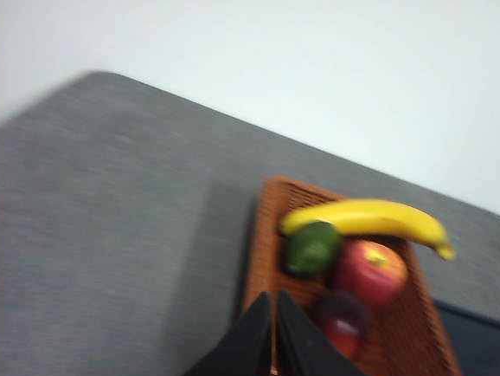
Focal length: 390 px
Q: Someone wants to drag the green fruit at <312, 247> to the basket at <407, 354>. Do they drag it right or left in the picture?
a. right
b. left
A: a
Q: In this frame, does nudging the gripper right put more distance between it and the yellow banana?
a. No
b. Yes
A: a
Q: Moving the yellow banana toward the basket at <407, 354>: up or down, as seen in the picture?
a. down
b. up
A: a
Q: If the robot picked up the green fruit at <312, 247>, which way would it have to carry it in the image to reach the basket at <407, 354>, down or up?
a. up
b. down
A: b
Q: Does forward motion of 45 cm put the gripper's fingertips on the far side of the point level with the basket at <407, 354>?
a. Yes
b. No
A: a
